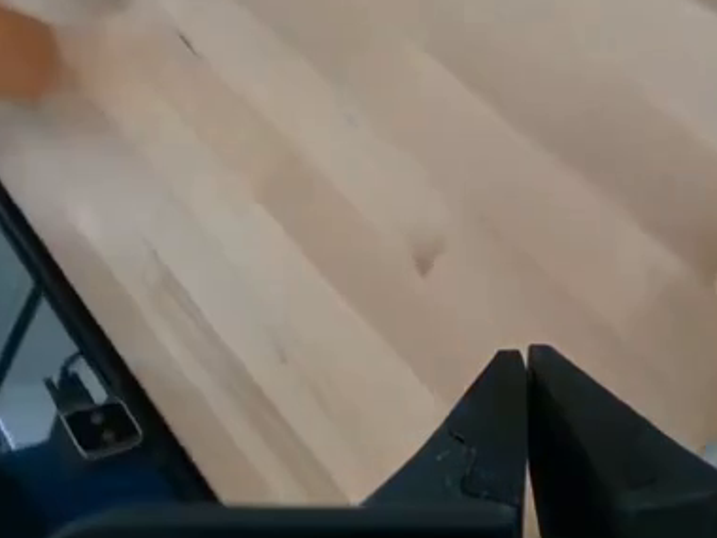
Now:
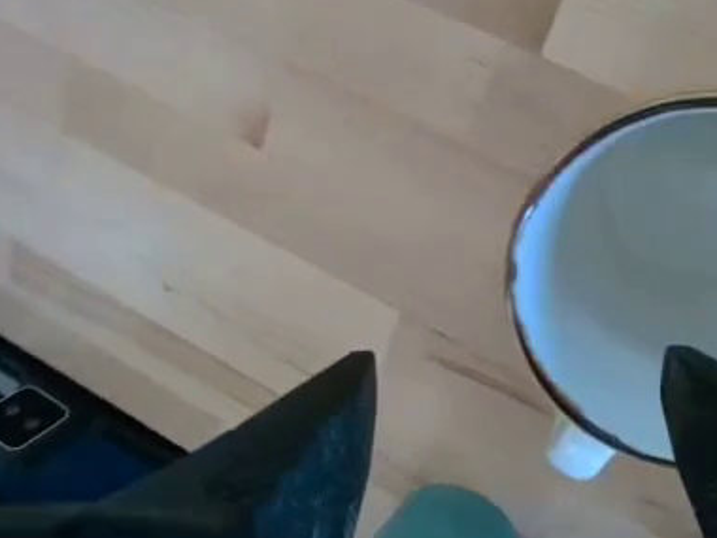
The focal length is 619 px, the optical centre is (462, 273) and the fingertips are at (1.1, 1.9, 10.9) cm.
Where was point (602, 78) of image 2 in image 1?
out of view
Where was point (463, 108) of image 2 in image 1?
[626, 305]
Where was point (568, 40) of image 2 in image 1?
out of view
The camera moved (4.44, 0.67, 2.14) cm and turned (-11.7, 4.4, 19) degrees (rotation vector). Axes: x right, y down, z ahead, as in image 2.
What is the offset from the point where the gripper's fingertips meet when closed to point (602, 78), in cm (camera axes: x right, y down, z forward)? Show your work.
Same point in image 1: out of view, so can't triangulate
Estimated depth ≈ 23.8 cm
Right of the camera = (x - centre x) * depth / focal length = (602 - 462) * 23.8 / 619 = 5.4 cm
Down from the camera = (y - centre y) * depth / focal length = (78 - 273) * 23.8 / 619 = -7.5 cm
Offset = (right, down, depth) - fingertips = (5.4, -7.5, 23.8) - (1.1, 1.9, 10.9) = (4.3, -9.4, 12.9) cm
Between the fingers? no
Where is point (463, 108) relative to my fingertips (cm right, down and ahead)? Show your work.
Same point in image 1: (626, 305)
Lens distortion: small
Without the rotation = (626, 305) rotated by (11.7, -4.4, -19) degrees = (560, 133)
Disparity in x = 560 - 463 = 97 px
Pixels from centre = 560 - 462 = 98 px
Depth = (focal length * move right - pixels from centre * move ahead) / disparity = (619 * 4.44 - 98 * 2.14) / 97 = (2748.36 - 209.72) / 97 = 2538.64 / 97 = 26.2 cm
Right of the camera = (x - centre x) * depth / focal length = (463 - 462) * 26.2 / 619 = 0.0 cm
Down from the camera = (y - centre y) * depth / focal length = (108 - 273) * 26.2 / 619 = -7.0 cm
Offset = (right, down, depth) - fingertips = (0.0, -7.0, 26.2) - (1.1, 1.9, 10.9) = (-1.1, -8.9, 15.3) cm
Between the fingers? no
